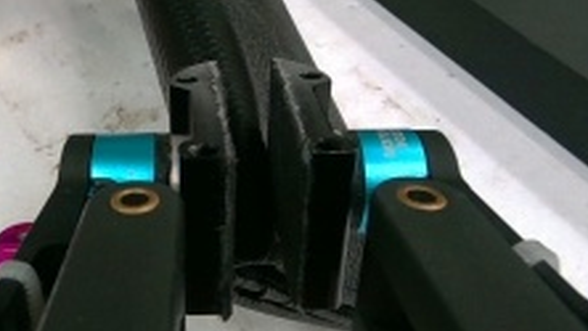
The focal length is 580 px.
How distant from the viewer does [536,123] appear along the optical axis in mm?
221

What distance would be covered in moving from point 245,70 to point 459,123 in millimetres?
125

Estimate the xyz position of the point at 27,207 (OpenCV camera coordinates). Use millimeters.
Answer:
(-91, 15, 187)

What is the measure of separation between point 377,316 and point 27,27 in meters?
0.215

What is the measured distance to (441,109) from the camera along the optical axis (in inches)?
8.83

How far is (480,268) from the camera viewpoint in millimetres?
66

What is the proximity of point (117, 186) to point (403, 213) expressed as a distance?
0.120 feet

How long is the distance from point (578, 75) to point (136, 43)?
0.527 feet

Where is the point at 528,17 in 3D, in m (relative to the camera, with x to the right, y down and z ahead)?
(0.096, -0.062, 0.256)

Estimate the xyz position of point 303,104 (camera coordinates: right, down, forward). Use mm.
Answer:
(1, -10, 93)

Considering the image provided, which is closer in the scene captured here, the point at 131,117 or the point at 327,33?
the point at 131,117

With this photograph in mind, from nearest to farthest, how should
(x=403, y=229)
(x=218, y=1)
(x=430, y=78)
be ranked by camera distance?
(x=403, y=229) < (x=218, y=1) < (x=430, y=78)

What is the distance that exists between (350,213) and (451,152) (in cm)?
1.7

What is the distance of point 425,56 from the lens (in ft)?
0.785

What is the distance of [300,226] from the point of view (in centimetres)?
9.1

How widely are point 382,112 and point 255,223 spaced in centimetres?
12.9

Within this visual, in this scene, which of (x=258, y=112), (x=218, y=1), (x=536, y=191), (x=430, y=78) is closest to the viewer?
(x=258, y=112)

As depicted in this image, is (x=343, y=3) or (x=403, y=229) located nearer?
(x=403, y=229)

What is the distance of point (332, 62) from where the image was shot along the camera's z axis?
9.23 inches

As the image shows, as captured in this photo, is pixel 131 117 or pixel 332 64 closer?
pixel 131 117

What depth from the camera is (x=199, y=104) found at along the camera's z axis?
0.305 feet

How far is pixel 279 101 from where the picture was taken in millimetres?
99

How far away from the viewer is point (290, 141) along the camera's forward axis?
0.093m
